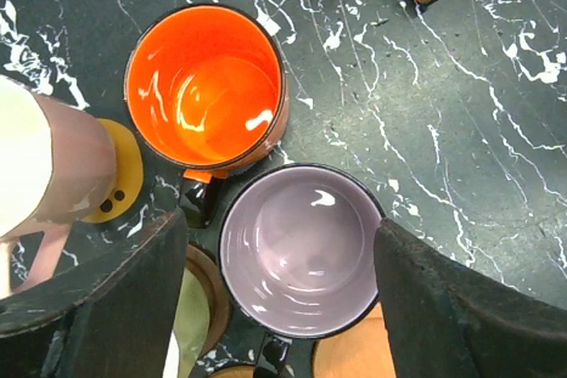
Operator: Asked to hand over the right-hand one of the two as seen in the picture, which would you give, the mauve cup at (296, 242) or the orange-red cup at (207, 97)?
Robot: the mauve cup
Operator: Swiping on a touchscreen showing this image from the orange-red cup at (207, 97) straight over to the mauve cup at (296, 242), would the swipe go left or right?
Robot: right
